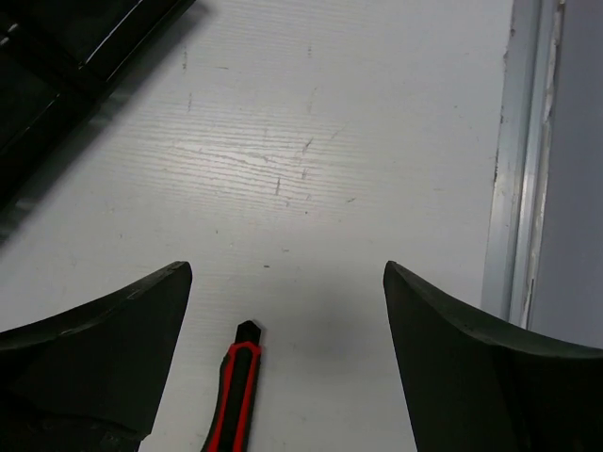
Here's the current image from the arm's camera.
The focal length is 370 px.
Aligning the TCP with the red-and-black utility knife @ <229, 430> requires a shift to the left.
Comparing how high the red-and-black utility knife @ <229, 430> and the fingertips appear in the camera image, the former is lower.
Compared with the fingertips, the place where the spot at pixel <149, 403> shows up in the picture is lower.
